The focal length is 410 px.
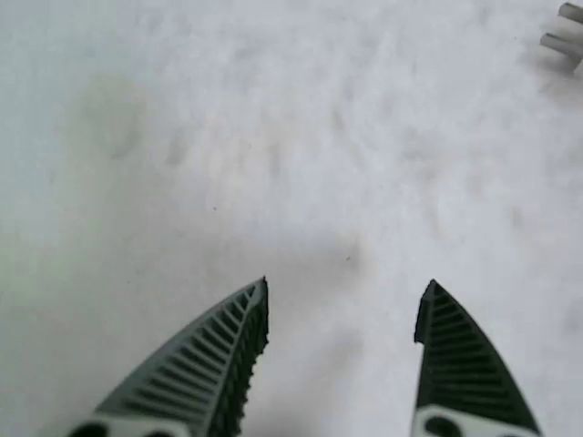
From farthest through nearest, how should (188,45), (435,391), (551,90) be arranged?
(188,45), (551,90), (435,391)

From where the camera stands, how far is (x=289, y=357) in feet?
0.453

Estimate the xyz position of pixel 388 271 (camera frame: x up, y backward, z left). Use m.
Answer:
(-0.019, -0.136, -0.035)

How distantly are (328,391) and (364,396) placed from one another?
1.2 cm

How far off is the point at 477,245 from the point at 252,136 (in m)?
0.083

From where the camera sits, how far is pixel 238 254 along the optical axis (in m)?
0.145

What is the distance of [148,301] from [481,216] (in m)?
0.116

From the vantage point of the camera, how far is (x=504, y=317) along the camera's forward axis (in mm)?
130

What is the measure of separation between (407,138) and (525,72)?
0.042 m

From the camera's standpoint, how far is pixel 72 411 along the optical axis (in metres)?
0.149

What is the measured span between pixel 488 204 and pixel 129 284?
0.412 feet

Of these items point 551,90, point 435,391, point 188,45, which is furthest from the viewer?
point 188,45

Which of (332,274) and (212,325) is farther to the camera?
(332,274)

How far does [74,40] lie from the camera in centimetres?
16.3

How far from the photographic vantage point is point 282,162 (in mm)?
145

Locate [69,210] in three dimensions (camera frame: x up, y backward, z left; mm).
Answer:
(1, -158, 81)

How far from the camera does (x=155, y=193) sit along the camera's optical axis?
152mm

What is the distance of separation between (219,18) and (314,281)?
3.99 inches

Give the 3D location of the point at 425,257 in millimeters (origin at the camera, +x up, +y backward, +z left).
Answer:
(-14, -134, -47)

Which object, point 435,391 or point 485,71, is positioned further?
point 485,71

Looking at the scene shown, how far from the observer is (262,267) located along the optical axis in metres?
0.143

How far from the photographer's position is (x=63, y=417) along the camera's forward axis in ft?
0.489

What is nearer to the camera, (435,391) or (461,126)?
(435,391)
